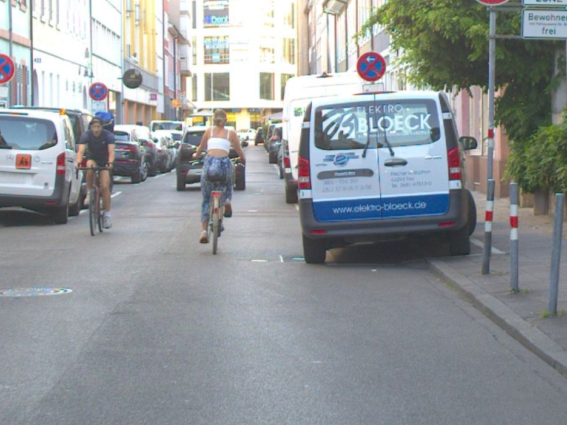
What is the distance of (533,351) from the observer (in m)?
13.9

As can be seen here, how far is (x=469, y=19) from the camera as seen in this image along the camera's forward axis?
101 ft

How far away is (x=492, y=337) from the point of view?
14.7 meters

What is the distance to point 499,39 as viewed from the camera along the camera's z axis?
30.9 meters

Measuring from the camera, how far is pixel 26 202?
35521mm

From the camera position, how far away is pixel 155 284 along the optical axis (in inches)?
762

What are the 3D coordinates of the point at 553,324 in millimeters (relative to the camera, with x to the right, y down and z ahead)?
(1965, 810, 15144)

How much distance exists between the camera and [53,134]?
112 ft

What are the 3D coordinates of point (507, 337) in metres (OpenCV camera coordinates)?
(1.61, 0.89, 14.93)

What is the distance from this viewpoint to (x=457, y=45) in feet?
104

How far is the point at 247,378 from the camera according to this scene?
484 inches

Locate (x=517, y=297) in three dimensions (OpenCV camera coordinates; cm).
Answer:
(198, 71, 1756)
